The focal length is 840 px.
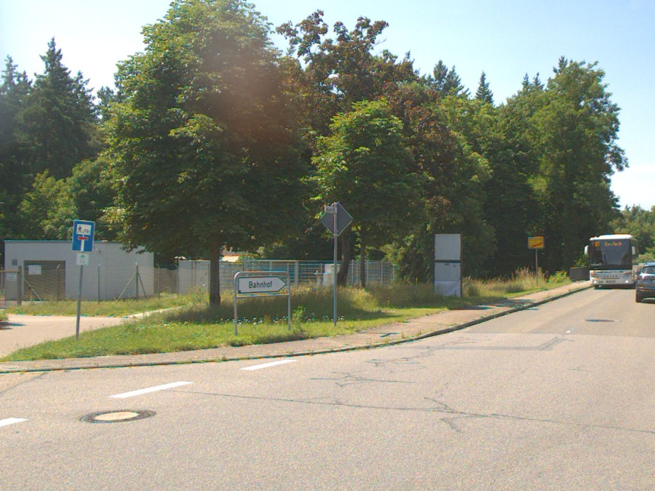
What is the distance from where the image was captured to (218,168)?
23.5 m

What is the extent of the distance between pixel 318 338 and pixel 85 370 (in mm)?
6001

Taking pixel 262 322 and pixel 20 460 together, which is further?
pixel 262 322

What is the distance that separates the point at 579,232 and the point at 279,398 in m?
71.4

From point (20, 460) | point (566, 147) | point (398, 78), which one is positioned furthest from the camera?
point (566, 147)

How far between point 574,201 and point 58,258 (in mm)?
41531

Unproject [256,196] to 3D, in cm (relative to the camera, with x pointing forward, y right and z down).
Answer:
(2528, -209, -139)

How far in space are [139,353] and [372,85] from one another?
71.1ft

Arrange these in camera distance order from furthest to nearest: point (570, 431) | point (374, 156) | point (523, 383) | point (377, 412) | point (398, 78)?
point (398, 78)
point (374, 156)
point (523, 383)
point (377, 412)
point (570, 431)

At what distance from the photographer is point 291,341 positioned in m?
17.4

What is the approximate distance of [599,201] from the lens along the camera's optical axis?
68.6m

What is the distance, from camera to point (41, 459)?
7.05m

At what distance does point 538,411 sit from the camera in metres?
8.66

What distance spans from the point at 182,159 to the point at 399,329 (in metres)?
8.68

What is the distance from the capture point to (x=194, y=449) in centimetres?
720

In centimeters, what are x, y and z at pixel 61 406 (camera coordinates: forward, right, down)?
(967, -294, 171)

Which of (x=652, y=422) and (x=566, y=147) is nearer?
(x=652, y=422)

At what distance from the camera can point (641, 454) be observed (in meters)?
6.61

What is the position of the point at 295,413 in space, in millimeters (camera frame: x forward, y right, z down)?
(8853, -334, 1672)

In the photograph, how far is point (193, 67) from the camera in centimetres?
2710

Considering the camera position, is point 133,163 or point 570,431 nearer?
point 570,431

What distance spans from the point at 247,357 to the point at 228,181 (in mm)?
10563

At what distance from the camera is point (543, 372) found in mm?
12013
